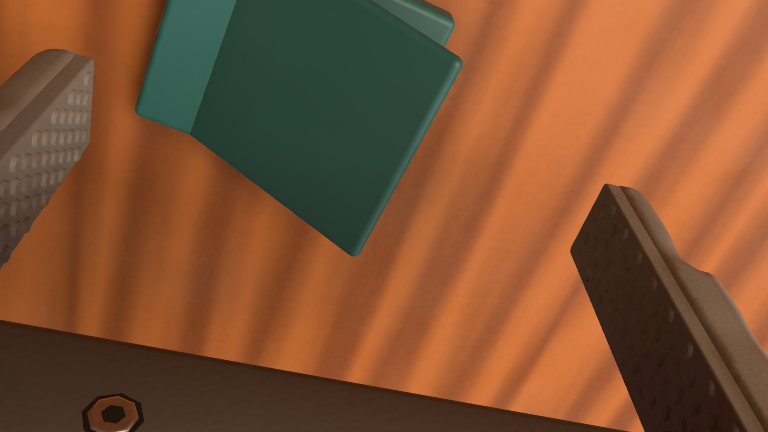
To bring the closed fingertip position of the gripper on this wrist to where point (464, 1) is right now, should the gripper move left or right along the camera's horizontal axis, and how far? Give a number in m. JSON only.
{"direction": "right", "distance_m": 0.028}

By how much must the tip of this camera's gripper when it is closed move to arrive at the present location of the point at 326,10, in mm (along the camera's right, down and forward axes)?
(-7, -37, 12)

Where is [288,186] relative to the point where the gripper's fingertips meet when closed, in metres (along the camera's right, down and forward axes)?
(-0.019, 0.004, 0.032)

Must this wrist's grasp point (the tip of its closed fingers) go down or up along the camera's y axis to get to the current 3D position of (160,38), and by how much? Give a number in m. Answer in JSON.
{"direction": "up", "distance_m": 0.034}

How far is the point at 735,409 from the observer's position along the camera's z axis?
102mm

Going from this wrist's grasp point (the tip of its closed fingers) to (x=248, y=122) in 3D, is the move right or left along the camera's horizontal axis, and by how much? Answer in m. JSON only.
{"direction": "left", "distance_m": 0.029}

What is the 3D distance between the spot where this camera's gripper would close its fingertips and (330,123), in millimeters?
24

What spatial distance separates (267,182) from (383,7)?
55mm

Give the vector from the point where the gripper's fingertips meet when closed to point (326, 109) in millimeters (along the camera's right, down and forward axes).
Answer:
(-8, -15, 20)

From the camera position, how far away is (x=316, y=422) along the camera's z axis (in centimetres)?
6.2

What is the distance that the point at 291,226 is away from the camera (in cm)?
22.3

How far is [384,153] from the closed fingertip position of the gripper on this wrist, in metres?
0.018

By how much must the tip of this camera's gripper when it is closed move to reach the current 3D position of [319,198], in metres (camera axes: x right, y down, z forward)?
(-0.010, 0.007, 0.029)

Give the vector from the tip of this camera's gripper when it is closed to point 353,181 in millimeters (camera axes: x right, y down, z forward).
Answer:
(-1, 3, 22)

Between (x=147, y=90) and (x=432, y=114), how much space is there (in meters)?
0.080

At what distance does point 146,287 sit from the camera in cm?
23.5

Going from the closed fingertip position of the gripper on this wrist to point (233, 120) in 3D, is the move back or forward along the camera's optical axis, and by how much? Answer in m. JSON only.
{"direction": "forward", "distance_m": 0.034}

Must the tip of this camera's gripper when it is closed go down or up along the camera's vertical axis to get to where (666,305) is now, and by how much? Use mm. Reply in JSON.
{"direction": "down", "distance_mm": 28}

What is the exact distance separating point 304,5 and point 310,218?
5.4 cm

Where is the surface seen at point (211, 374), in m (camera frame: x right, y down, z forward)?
(-0.016, 0.014, 0.063)
